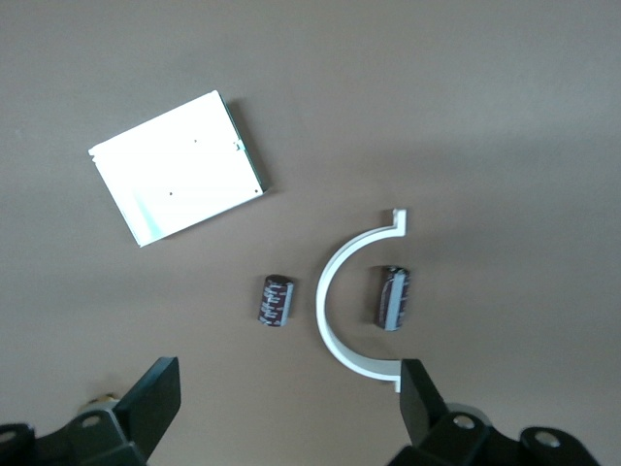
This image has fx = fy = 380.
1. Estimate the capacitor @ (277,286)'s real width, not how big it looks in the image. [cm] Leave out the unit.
2.9
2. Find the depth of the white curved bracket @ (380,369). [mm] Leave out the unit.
408
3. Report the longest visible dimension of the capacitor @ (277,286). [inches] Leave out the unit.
2.0
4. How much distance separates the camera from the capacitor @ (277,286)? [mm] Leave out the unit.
376
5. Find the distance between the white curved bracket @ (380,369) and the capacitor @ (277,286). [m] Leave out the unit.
0.148
